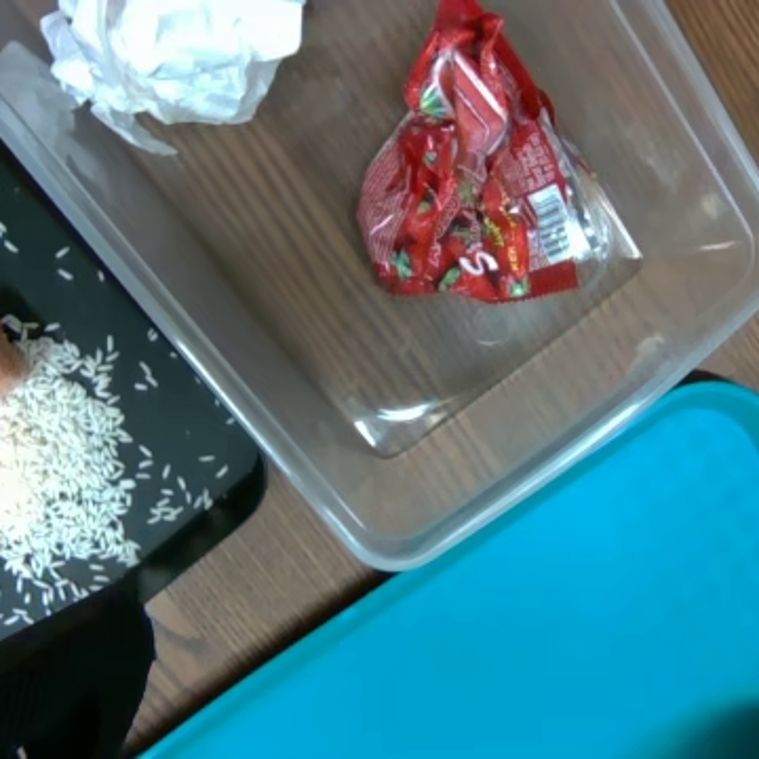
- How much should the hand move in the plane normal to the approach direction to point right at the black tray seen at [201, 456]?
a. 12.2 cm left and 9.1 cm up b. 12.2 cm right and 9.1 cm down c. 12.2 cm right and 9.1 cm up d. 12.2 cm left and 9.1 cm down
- d. 12.2 cm left and 9.1 cm down
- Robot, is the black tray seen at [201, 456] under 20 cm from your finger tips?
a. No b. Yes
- a. No
